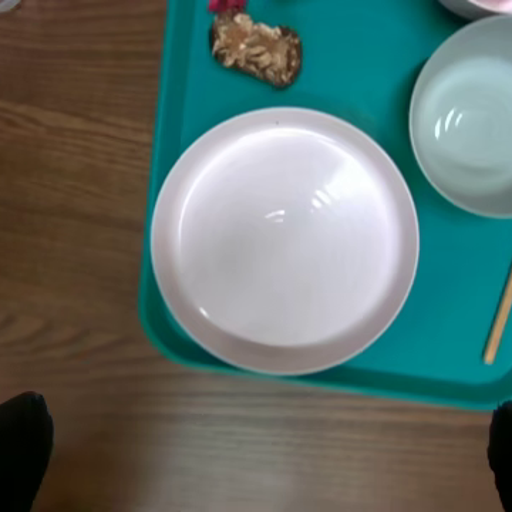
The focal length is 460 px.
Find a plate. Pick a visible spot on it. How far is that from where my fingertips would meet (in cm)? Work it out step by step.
Where the fingertips would meet: pixel (268, 420), depth ~ 9.5 cm
Plate: pixel (286, 243), depth ~ 33.9 cm
Ahead = object depth - fingertip depth = 33.9 - 9.5 = 24.4 cm
Right of the fingertips ~ 1.1 cm
Down from the fingertips ~ -4.4 cm
Straight-line distance = sqrt(ahead**2 + right**2 + down**2) = sqrt(24.4**2 + 1.1**2 + (-4.4)**2) = 24.8 cm
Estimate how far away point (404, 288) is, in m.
0.323
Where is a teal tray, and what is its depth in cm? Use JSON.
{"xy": [371, 40], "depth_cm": 32.0}
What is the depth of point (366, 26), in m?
0.319
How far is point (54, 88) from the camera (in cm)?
34.0
